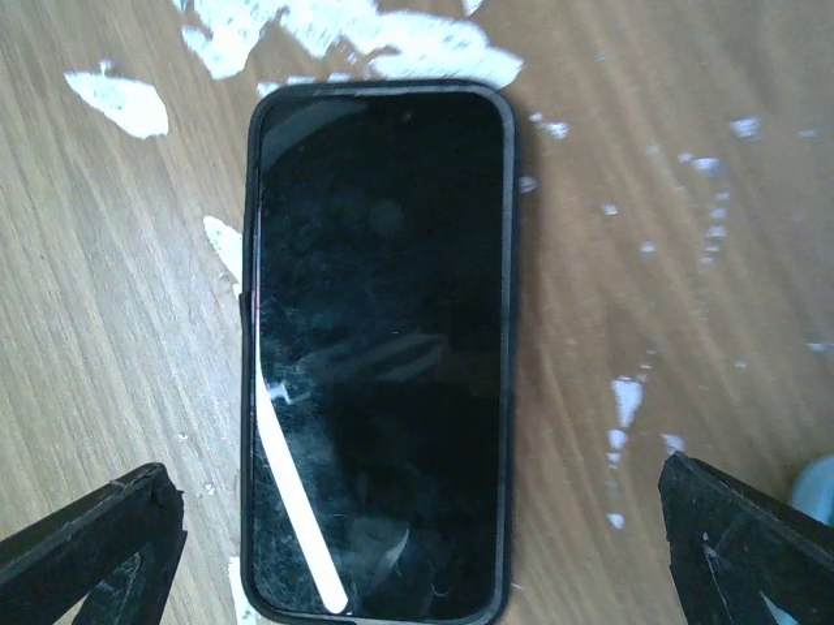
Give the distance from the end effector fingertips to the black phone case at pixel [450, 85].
Approximately 0.108 meters.

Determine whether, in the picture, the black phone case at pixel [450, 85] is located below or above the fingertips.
Above.

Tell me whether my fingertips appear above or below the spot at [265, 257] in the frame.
Below.

